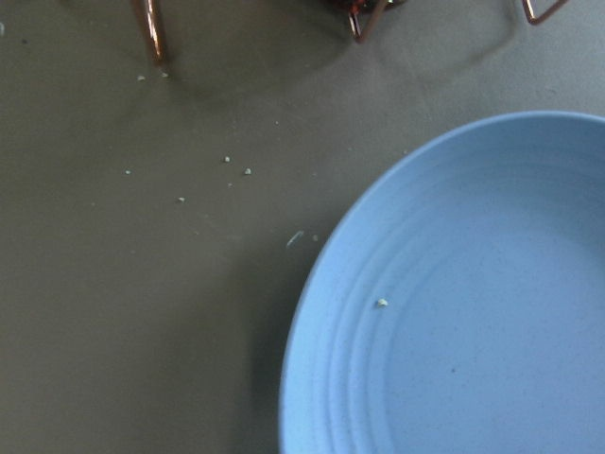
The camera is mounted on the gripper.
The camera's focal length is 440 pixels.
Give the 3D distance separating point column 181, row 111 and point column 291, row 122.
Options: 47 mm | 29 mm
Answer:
47 mm
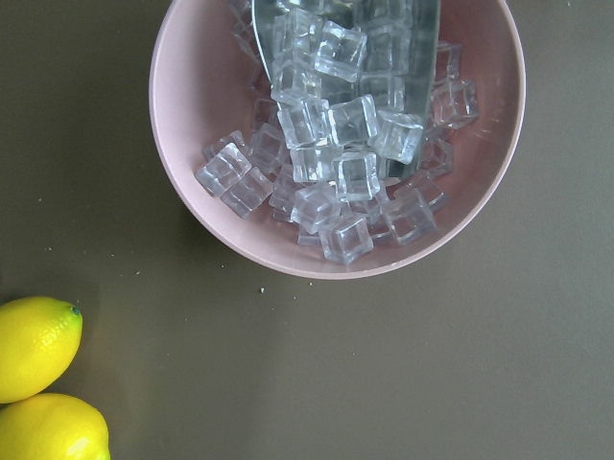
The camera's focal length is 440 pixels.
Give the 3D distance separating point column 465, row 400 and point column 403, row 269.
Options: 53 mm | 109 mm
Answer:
109 mm
